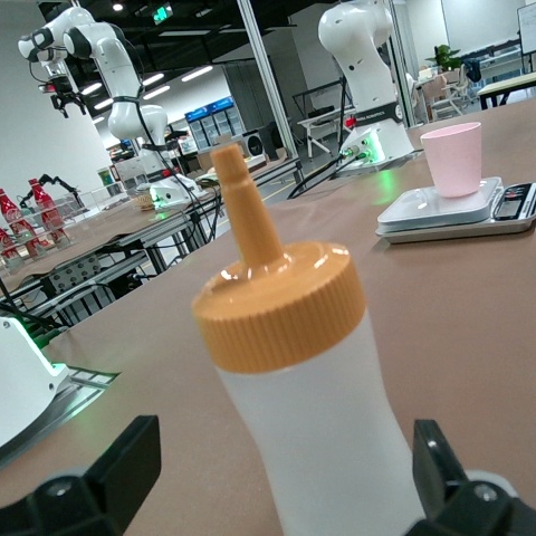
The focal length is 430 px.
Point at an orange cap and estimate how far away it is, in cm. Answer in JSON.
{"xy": [277, 307], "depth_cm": 11.2}
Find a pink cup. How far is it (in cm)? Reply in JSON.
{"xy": [453, 147], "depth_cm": 53.1}
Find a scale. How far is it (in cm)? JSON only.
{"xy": [421, 214], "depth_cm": 54.9}
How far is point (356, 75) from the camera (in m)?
1.083
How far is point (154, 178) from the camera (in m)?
1.720
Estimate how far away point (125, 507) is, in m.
0.123
